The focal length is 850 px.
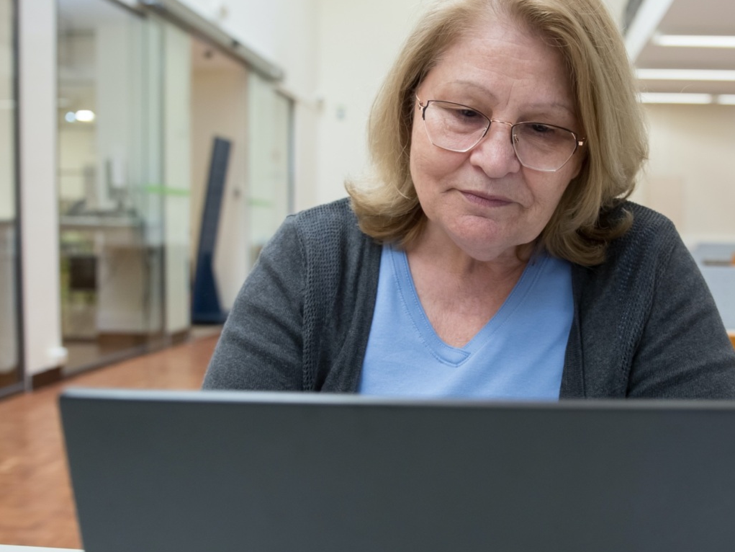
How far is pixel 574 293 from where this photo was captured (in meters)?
1.01

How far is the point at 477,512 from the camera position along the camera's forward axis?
1.27 ft

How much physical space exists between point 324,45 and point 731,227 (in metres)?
7.10

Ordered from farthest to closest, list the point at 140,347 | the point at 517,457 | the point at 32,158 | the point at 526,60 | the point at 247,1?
the point at 247,1, the point at 140,347, the point at 32,158, the point at 526,60, the point at 517,457

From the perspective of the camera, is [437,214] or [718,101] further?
[718,101]

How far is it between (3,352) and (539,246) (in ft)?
15.1

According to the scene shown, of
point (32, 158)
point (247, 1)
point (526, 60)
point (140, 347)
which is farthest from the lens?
point (247, 1)

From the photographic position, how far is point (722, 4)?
6.87 metres

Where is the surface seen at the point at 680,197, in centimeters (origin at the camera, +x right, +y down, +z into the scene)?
(511, -128, 1343)

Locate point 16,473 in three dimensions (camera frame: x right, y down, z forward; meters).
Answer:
(-1.36, 0.77, 3.49)

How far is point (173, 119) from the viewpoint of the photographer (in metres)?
7.19

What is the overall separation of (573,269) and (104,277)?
5.68 metres

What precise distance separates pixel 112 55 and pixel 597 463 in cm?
643

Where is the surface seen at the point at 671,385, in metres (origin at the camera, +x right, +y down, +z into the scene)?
(0.33, 0.12, 0.88)

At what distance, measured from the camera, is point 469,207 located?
0.98 meters

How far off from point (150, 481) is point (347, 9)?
1304 cm

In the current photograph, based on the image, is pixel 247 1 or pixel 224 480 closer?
pixel 224 480

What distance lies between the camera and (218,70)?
9.64m

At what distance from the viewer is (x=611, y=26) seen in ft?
3.19

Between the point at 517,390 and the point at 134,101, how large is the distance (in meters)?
6.07

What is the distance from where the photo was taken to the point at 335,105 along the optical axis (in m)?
12.8

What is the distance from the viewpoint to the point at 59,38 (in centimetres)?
565

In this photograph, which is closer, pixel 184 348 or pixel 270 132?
pixel 184 348
